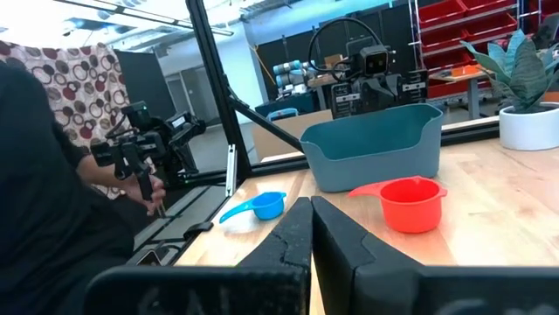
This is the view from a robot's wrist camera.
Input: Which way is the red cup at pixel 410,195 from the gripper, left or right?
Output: right
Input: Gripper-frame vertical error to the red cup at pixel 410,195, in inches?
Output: down 5.9
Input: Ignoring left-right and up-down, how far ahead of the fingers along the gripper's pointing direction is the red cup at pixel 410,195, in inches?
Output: 11.7
